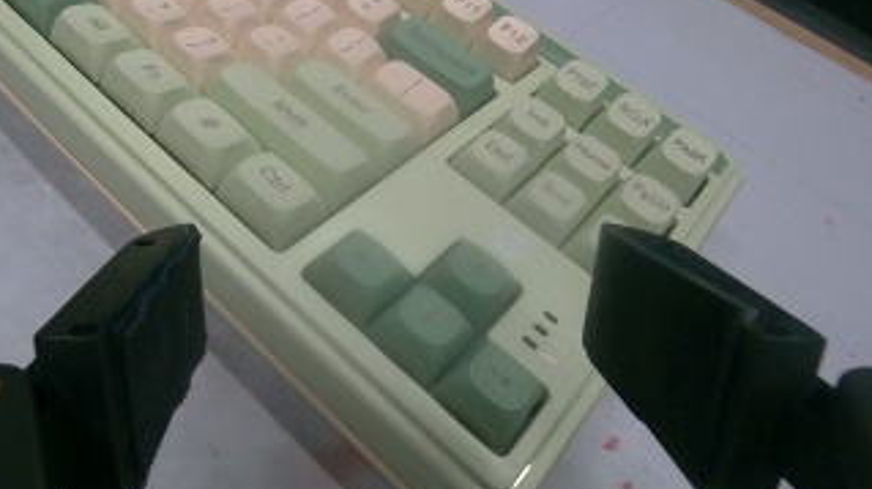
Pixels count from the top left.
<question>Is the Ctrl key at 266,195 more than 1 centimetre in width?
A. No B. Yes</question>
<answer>B</answer>
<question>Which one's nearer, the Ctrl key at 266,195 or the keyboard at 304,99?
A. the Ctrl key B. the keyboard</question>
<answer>A</answer>
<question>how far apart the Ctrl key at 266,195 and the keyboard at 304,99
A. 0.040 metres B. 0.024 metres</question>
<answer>A</answer>
